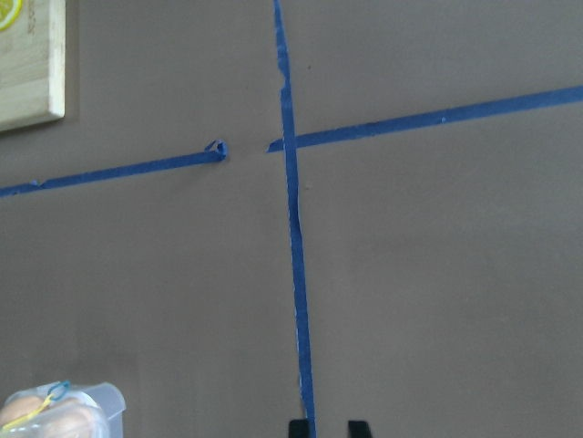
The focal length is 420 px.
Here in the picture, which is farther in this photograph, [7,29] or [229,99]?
[7,29]

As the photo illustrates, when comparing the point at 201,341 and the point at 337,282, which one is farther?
the point at 201,341

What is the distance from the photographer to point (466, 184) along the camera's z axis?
0.283m

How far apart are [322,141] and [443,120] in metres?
0.087

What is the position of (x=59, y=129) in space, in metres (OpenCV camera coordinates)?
(-0.226, -0.086, 0.409)

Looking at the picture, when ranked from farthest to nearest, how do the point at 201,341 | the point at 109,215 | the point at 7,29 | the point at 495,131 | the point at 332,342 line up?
the point at 7,29
the point at 109,215
the point at 201,341
the point at 332,342
the point at 495,131

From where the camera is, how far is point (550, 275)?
26.3 cm

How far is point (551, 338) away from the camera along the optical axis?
10.26 inches

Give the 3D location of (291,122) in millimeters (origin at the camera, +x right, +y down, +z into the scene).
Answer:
(-1, -74, 328)

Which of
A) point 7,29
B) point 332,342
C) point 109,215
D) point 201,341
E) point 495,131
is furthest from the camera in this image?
point 7,29

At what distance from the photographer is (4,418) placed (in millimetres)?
320

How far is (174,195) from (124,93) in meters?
0.112

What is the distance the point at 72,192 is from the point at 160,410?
0.704 feet

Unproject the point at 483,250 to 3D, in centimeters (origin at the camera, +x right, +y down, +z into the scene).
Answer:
(12.5, 2.2, 27.7)

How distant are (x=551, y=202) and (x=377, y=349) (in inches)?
5.84

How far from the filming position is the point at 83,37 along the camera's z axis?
407mm

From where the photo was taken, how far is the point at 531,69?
274 millimetres

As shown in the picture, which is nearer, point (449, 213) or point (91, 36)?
point (449, 213)

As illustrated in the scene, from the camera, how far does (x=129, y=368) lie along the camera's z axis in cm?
36.3

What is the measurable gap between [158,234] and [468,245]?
0.246 m

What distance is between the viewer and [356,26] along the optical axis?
316mm

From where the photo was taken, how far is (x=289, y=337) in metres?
0.317

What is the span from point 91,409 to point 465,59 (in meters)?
0.380
